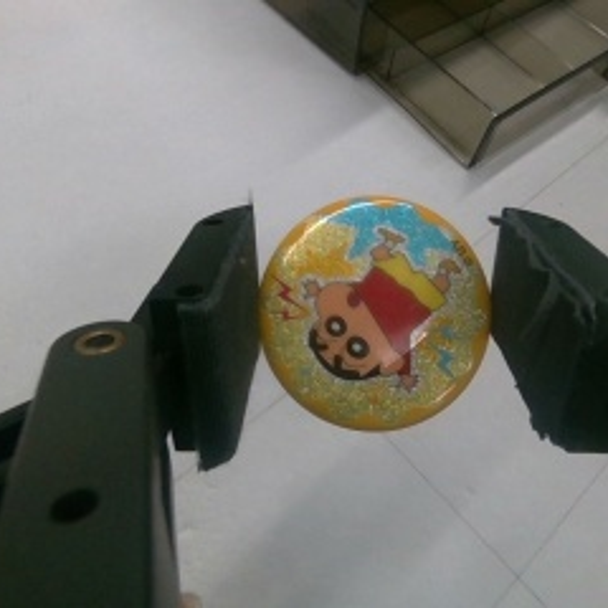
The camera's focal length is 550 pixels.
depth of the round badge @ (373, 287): 93 mm
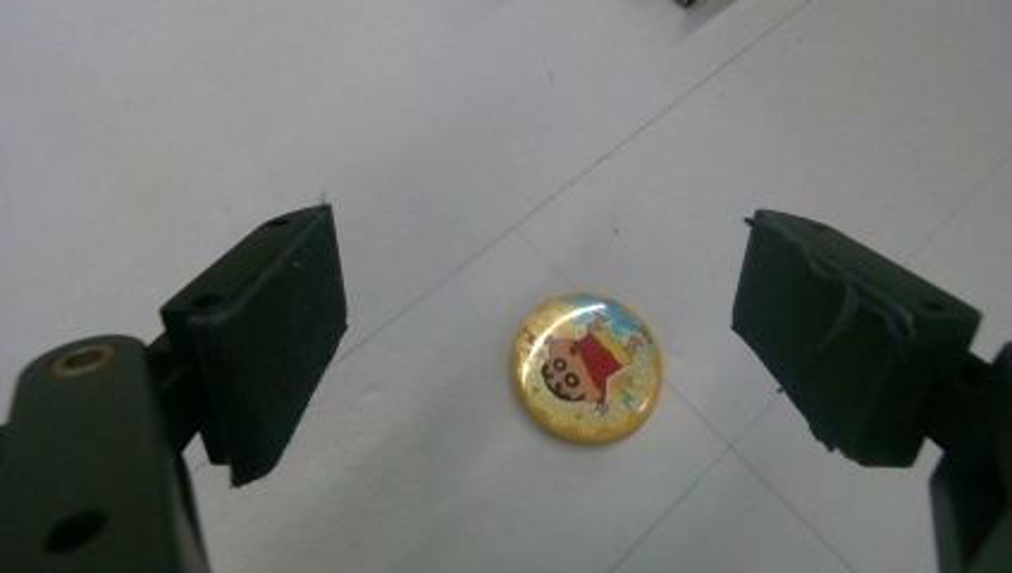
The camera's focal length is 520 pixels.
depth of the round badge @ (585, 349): 149 mm
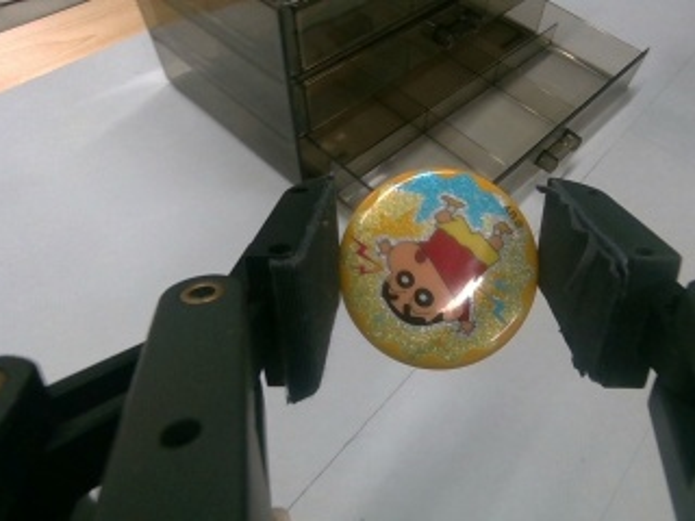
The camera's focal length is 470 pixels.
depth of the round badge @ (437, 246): 93 mm
